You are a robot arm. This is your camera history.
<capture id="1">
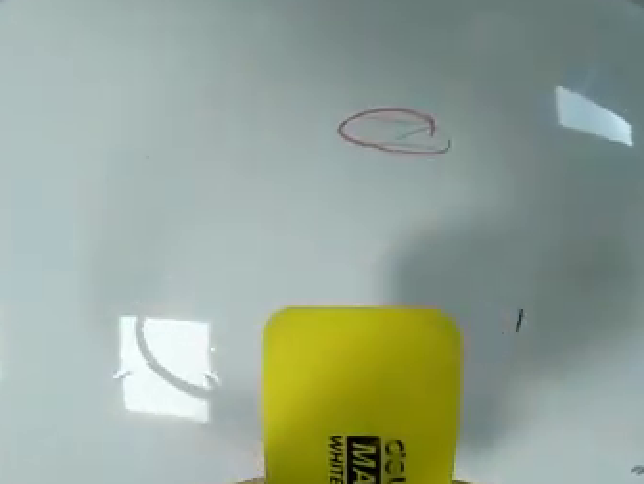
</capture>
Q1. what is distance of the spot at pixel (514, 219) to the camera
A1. Approximately 18.1 cm

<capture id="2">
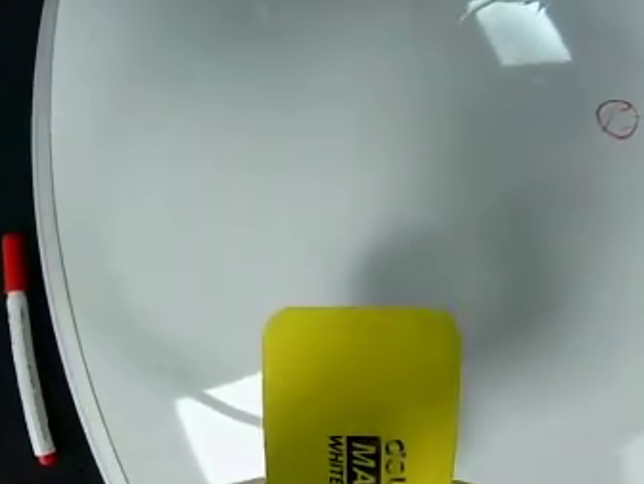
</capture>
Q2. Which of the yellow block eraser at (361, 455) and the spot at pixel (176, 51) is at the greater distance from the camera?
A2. The spot at pixel (176, 51)

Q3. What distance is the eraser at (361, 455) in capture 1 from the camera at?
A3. Approximately 8.1 cm

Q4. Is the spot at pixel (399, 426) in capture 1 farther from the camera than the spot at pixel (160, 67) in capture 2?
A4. Nope

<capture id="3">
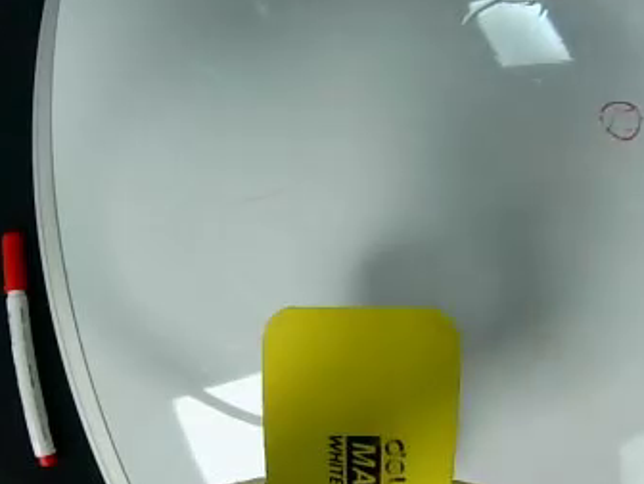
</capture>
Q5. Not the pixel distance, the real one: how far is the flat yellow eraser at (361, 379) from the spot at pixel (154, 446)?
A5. Approximately 15.6 cm

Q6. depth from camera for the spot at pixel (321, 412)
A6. Approximately 8.4 cm

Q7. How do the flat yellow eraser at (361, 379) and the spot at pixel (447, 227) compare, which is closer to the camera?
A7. The flat yellow eraser at (361, 379)

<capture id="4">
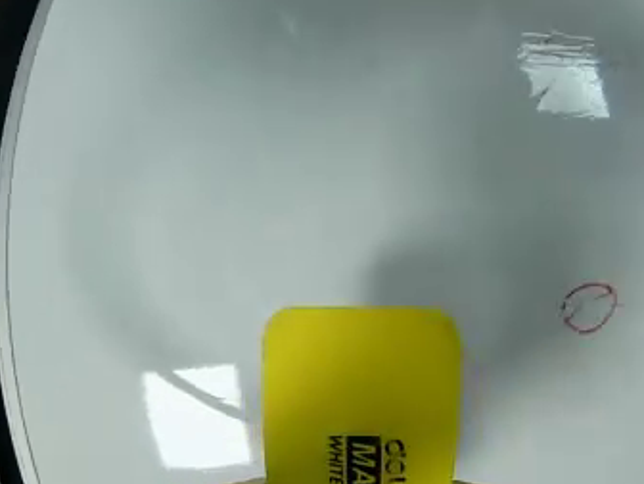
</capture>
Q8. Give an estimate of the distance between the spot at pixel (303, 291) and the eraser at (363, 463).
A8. Approximately 11.2 cm

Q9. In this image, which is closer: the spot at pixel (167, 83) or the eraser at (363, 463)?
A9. The eraser at (363, 463)

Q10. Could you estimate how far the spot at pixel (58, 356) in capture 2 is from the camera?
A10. Approximately 19.7 cm

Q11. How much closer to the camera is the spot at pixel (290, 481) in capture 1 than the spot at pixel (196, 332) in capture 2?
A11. 10.8 cm

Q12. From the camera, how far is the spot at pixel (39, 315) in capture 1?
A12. Approximately 19.8 cm

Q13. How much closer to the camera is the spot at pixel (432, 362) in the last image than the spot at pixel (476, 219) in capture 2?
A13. 10.3 cm

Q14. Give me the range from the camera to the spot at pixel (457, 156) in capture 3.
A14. Approximately 19.3 cm

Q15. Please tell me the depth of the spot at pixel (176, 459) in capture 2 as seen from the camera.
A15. Approximately 18.0 cm

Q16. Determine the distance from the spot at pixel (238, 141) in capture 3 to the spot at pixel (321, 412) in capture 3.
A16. Approximately 15.3 cm

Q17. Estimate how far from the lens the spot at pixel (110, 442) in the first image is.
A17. Approximately 19.0 cm

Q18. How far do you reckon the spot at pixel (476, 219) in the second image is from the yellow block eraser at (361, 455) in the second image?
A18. Approximately 14.0 cm

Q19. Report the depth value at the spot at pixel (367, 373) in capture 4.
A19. Approximately 8.5 cm

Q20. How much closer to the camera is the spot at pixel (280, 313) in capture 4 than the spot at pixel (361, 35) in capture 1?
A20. 10.1 cm

